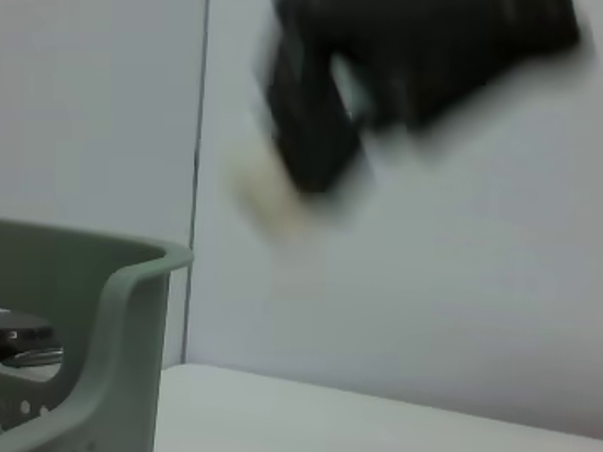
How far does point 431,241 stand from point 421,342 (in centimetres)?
8.5

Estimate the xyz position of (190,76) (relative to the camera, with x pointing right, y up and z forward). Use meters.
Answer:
(-0.095, 0.128, 0.864)

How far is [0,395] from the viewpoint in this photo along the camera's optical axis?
0.409 m

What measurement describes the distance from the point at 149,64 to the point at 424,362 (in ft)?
1.101

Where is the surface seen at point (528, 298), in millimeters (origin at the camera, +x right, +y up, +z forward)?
(180, -58, 841)

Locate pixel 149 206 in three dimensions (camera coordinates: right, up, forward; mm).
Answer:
(-124, 16, 828)

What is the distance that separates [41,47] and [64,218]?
0.124 metres

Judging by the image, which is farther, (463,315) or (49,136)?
(463,315)

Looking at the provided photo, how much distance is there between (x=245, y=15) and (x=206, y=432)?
14.04 inches

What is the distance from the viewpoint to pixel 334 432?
76.2 centimetres

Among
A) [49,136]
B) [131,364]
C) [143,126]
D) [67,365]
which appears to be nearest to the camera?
[131,364]

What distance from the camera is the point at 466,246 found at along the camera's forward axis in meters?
0.848

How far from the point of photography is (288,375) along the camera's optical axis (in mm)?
900

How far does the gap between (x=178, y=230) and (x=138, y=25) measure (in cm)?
19.2

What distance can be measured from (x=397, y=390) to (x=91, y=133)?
0.344m

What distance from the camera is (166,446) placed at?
69.9cm

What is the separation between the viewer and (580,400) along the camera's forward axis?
83.9 centimetres

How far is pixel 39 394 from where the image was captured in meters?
0.401

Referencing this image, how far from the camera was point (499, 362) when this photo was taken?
852mm

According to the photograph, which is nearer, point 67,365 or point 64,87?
point 67,365

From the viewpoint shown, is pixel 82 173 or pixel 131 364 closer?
pixel 131 364

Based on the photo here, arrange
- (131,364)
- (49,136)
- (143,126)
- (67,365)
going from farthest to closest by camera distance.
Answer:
(143,126) > (49,136) > (67,365) > (131,364)

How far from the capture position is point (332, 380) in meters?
0.890
